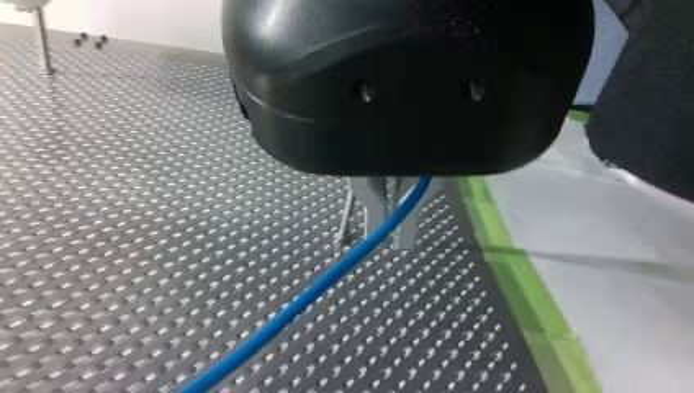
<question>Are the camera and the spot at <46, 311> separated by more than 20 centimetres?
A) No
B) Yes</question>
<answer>B</answer>
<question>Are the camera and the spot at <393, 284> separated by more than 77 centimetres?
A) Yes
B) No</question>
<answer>B</answer>
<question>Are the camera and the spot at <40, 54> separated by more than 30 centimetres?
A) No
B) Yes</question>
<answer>B</answer>
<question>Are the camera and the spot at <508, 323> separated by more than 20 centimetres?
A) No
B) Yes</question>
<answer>B</answer>
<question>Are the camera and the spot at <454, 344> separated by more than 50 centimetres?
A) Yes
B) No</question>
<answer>B</answer>
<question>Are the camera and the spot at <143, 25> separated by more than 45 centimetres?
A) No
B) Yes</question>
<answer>B</answer>
